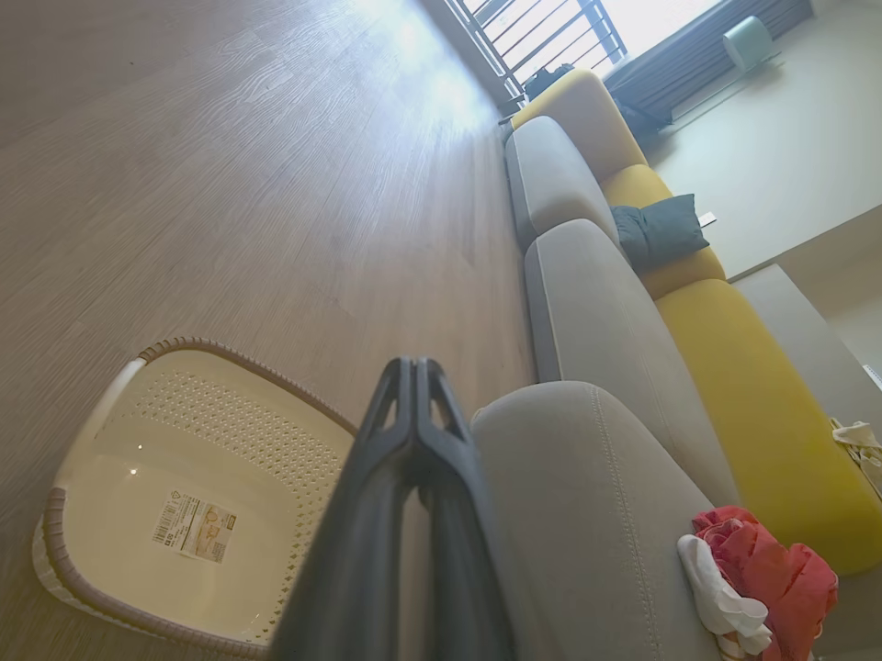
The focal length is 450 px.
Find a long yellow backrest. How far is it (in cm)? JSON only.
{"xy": [760, 405], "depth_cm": 138.9}
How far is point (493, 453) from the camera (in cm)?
70.8
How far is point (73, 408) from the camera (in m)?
0.441
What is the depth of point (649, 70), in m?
3.160
